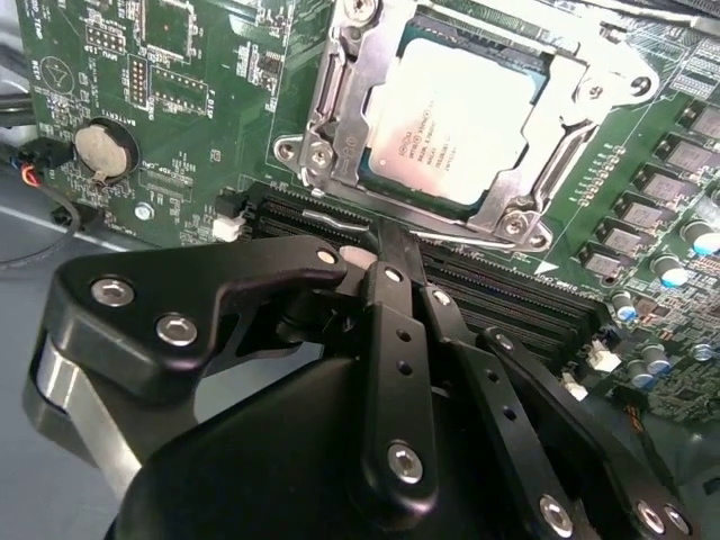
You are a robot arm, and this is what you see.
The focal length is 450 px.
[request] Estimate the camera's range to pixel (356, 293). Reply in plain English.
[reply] The depth of pixel (356, 293) is 120 mm.
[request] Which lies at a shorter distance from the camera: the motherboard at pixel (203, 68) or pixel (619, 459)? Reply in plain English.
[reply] Of the motherboard at pixel (203, 68) and pixel (619, 459), the lower depth value goes to pixel (619, 459).
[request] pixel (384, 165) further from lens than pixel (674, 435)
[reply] nope
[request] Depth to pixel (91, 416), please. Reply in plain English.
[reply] In this image, the depth of pixel (91, 416) is roughly 69 mm.
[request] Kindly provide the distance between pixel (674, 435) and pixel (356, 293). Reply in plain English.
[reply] Pixel (356, 293) lies at a distance from pixel (674, 435) of about 177 mm.
